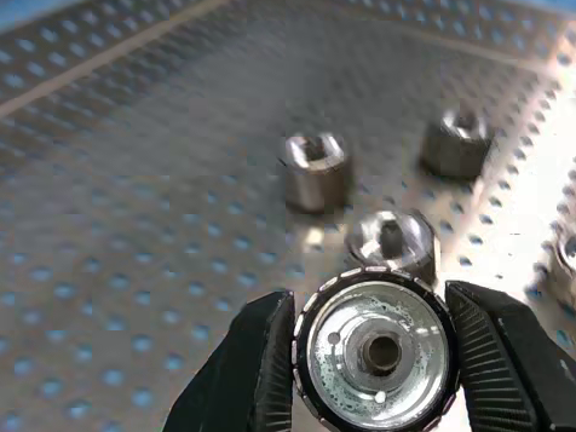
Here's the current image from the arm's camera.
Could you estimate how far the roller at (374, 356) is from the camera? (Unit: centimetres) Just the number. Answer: 9.1
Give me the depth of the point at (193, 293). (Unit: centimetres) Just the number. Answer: 19.9
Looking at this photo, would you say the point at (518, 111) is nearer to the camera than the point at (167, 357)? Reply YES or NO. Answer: NO
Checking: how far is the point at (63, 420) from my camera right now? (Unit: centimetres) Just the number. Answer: 16.5
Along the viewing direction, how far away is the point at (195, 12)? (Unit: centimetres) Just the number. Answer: 35.9
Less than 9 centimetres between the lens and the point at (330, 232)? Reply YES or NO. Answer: NO
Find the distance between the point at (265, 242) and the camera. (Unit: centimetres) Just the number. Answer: 21.7
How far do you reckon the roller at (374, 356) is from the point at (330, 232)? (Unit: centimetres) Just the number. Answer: 13.1
